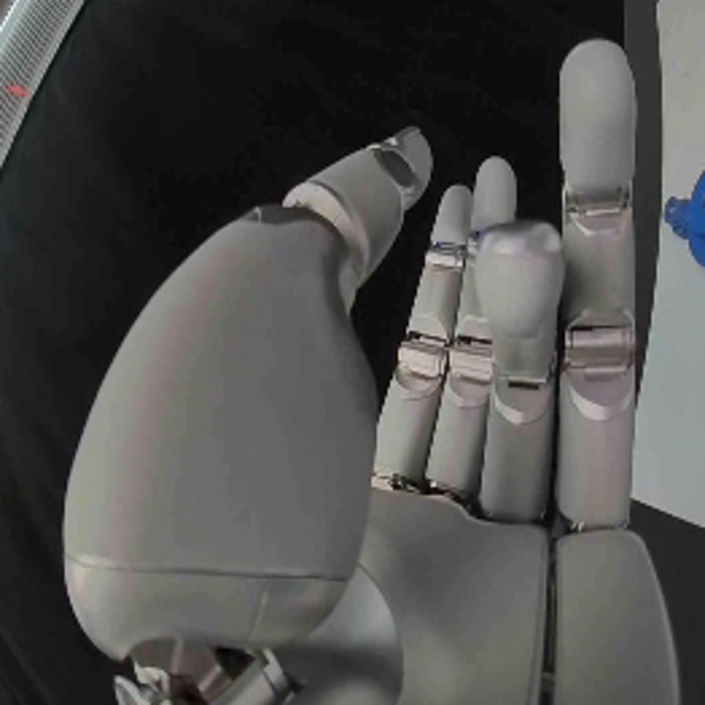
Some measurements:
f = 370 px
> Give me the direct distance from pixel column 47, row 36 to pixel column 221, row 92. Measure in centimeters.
109.6cm
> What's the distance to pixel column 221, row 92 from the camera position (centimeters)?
66.1cm
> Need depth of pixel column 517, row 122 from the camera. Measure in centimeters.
52.8cm
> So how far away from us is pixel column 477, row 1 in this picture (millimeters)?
549mm
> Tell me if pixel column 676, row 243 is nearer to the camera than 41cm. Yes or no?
yes
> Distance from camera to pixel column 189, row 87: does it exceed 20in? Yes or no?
yes
